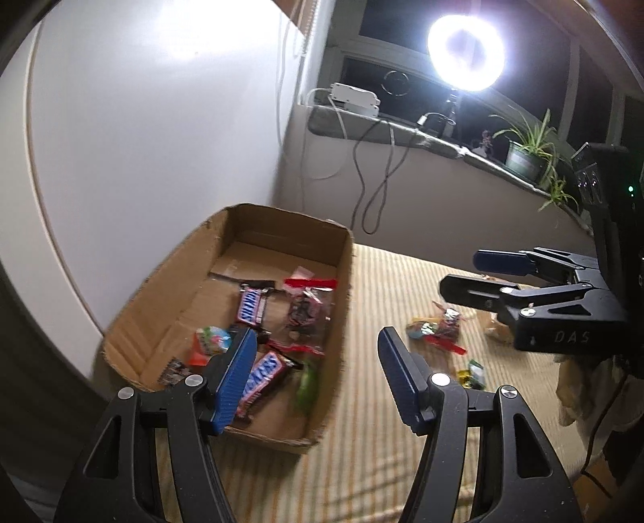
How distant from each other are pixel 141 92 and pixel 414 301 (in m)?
0.377

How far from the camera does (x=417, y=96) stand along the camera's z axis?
4.887 feet

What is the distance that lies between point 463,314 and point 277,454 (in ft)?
1.002

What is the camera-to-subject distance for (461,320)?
30.4 cm

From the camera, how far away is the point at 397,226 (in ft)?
2.295

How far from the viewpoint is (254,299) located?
0.802 ft

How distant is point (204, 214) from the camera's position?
0.938 ft

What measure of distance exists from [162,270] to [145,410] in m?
0.173

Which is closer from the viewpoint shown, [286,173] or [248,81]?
[248,81]

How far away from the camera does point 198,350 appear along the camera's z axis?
0.186 metres

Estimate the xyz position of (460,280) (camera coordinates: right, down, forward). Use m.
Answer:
(0.089, 0.008, 0.134)

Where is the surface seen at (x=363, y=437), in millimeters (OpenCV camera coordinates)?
(40, 143, 170)

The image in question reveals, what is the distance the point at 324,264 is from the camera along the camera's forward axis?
34.1 centimetres

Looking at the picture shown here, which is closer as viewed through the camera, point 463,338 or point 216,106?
point 216,106

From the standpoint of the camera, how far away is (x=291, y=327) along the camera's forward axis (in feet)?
0.733

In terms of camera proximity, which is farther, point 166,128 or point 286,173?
point 286,173

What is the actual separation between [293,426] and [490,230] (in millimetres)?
800
